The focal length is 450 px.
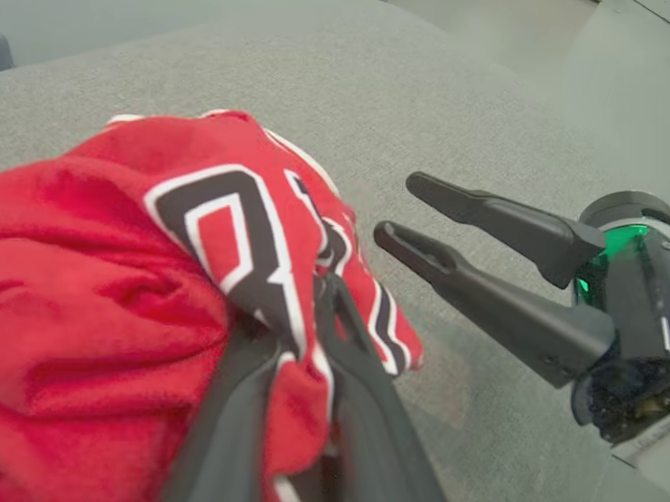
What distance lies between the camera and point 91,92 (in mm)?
314

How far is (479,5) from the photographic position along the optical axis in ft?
6.656

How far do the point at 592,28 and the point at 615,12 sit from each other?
434mm

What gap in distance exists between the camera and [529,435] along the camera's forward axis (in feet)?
0.858

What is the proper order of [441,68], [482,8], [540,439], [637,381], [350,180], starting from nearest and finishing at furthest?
[637,381] → [540,439] → [350,180] → [441,68] → [482,8]

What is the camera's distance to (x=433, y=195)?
198 millimetres

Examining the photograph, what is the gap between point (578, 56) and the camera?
192.6 centimetres

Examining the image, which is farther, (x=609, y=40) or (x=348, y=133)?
(x=609, y=40)

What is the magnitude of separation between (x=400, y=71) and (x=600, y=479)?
38.5 cm

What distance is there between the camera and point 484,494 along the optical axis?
0.756 feet

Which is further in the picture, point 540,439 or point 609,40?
point 609,40

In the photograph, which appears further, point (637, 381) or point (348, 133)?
point (348, 133)

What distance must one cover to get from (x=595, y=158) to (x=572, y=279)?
1.173ft

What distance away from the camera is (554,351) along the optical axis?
0.146 meters

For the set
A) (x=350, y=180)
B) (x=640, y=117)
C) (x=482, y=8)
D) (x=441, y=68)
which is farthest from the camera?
(x=482, y=8)

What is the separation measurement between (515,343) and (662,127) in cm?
198.1

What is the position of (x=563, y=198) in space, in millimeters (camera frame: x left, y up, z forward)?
(-201, 46, 414)

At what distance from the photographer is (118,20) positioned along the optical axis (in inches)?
25.69

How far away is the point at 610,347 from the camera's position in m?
0.147

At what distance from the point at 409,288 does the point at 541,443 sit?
115 mm

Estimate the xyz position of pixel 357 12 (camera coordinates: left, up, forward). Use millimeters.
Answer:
(-27, 287, 543)

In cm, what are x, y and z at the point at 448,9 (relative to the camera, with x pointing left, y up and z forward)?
(-46.5, 100.2, 190.8)
